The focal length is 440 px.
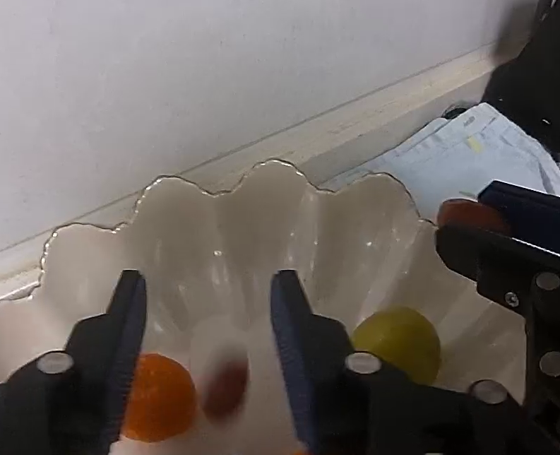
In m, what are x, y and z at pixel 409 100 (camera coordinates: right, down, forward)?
(0.109, -0.100, 0.335)

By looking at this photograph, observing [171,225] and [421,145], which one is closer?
[171,225]

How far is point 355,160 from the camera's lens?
0.32m

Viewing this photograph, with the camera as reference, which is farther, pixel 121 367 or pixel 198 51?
pixel 198 51

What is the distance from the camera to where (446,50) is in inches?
13.60

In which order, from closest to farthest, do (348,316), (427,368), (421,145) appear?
1. (427,368)
2. (348,316)
3. (421,145)

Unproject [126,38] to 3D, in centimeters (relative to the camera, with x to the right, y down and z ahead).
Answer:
(-6.9, -8.6, 17.6)

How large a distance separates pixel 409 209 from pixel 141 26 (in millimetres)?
165

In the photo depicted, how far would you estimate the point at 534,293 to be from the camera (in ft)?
0.32

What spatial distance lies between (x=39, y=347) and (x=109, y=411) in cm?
14.2

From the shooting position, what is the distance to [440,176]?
320mm

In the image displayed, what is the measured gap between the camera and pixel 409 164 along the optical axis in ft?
1.08

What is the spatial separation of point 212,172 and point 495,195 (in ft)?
0.55

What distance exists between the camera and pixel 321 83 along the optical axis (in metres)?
0.28

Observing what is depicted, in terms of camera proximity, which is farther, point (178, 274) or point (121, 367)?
point (178, 274)

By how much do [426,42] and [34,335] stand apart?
0.34 m

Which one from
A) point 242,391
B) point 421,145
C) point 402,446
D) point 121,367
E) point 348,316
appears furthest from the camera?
point 421,145

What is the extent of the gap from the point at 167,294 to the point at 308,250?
83mm

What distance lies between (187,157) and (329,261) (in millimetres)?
101

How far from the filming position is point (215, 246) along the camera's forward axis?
0.24 metres

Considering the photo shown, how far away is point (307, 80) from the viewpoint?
0.869 ft

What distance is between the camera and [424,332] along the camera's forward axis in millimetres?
193

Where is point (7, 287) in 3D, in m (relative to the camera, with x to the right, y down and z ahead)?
(-0.151, 0.038, 0.208)
